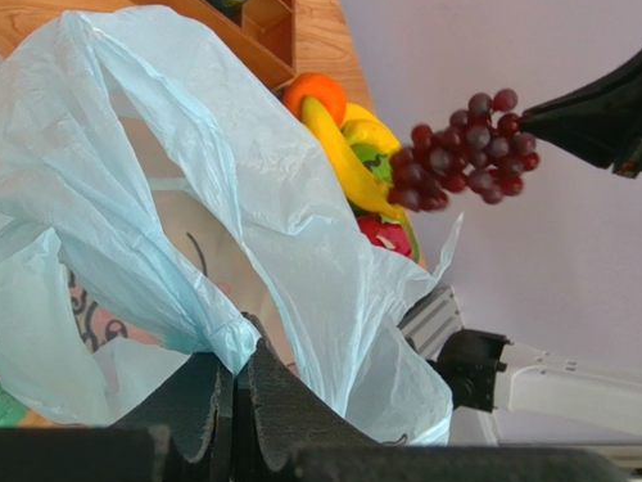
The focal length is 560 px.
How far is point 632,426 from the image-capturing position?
0.57m

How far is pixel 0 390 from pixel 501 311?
78.6 cm

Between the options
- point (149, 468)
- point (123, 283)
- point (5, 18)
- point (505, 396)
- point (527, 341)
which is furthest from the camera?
point (527, 341)

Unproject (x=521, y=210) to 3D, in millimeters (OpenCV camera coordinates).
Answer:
(295, -45, 879)

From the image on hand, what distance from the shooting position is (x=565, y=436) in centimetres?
91.5

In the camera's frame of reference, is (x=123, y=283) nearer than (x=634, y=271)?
Yes

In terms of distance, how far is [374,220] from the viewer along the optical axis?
0.64 metres

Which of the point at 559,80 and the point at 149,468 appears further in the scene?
the point at 559,80

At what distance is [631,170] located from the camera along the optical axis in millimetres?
490

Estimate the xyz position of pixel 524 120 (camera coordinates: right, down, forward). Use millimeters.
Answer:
(172, -104, 509)

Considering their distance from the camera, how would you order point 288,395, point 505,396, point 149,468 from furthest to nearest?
1. point 505,396
2. point 288,395
3. point 149,468

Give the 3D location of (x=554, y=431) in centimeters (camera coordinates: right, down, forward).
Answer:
(36.2, 30.0, 92.1)

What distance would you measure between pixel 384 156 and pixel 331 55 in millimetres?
222

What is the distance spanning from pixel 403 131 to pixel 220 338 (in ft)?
2.82

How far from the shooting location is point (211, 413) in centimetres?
8.1

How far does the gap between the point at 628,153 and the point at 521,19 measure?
1.400 ft

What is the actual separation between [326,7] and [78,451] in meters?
0.89

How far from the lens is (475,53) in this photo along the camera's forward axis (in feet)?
2.83

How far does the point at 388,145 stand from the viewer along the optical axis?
2.314 feet

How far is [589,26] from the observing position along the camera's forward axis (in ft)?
2.61

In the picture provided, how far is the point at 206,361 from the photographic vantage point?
0.10 m

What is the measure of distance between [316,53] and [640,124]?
17.48 inches

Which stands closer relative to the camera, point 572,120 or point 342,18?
point 572,120
